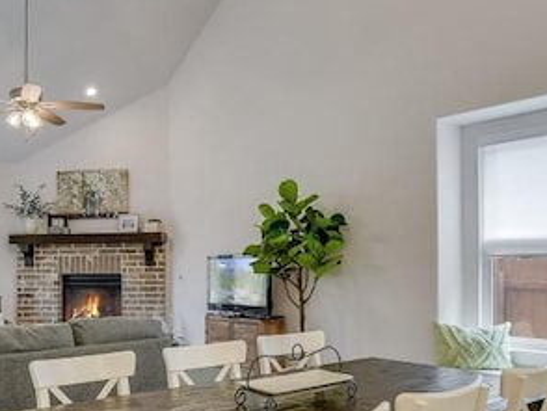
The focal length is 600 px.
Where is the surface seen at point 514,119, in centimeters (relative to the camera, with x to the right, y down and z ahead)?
(169, -59, 458)

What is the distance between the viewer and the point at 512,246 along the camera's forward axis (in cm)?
459

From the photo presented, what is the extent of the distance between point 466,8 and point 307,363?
110 inches

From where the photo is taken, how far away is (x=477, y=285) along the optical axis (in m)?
4.71

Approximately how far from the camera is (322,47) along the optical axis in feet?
17.7

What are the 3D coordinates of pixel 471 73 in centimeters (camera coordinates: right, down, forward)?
(135, -89, 444)

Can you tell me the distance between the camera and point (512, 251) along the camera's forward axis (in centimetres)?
459

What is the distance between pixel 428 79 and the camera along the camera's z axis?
4652mm

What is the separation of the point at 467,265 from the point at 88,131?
4713 millimetres

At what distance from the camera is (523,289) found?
455 centimetres

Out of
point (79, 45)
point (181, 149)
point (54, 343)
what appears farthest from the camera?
point (181, 149)

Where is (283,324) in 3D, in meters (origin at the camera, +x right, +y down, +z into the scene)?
(0.08, 1.13, 5.55)

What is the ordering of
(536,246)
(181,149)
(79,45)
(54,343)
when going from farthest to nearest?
(181,149) → (79,45) → (536,246) → (54,343)

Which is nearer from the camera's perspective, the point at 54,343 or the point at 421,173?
the point at 54,343

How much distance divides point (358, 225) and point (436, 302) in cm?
91

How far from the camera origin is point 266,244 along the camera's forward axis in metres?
5.10

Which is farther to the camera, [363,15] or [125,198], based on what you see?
[125,198]

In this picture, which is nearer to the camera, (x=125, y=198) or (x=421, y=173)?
(x=421, y=173)

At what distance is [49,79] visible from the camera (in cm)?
603

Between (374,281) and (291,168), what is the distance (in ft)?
4.45

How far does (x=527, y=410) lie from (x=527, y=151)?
9.50ft

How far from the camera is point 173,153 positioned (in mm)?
7051

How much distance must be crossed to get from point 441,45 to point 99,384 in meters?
3.35
